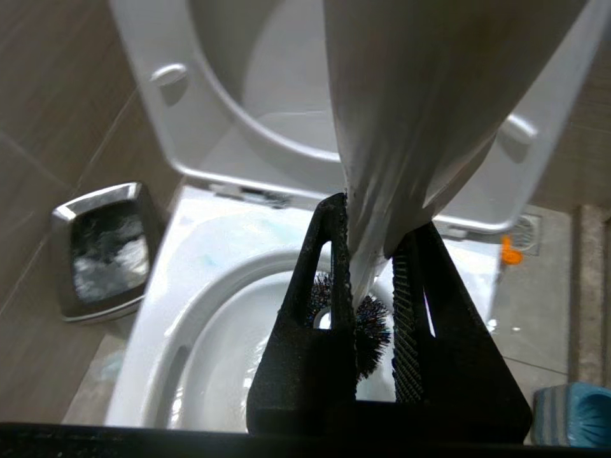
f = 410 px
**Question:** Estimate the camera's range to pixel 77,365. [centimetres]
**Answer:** 85 cm

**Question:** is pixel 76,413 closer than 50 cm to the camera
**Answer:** No

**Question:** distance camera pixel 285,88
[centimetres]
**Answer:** 36 cm

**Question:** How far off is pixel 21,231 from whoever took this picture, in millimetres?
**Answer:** 671 mm

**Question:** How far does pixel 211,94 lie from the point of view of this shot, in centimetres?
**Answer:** 37 cm

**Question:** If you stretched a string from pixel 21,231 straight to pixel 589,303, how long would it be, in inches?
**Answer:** 41 in

